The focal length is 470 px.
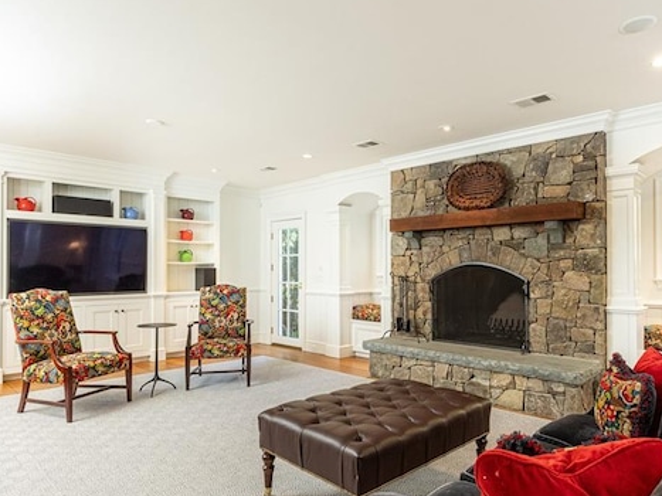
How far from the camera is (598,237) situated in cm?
385

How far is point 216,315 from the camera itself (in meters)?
5.41

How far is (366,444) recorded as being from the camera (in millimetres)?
2078

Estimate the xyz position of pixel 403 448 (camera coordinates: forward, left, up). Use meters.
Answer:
(2.16, -0.34, -0.95)

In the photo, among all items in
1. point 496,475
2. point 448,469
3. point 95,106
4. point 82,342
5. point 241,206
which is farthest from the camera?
point 241,206

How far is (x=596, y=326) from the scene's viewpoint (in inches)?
151

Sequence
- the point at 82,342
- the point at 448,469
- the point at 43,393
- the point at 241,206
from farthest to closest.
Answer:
1. the point at 241,206
2. the point at 82,342
3. the point at 43,393
4. the point at 448,469

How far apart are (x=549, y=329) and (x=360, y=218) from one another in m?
3.41

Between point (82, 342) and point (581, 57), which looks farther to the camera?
point (82, 342)

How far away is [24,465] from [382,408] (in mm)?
2274

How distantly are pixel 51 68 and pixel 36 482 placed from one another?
257cm

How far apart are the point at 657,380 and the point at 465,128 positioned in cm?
300

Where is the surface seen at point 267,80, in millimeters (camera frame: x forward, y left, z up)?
(3413, 436, 1185)

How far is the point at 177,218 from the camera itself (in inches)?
280

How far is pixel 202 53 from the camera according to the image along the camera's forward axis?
3.02 m

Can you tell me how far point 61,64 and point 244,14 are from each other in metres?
1.45

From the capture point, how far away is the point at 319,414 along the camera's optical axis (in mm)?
2483

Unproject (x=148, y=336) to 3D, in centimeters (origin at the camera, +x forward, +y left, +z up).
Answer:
(650, 240, -119)

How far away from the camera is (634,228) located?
373cm

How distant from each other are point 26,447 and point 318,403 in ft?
7.15

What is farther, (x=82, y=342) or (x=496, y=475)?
(x=82, y=342)

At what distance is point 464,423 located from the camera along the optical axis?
8.22ft

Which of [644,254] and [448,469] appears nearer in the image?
[448,469]
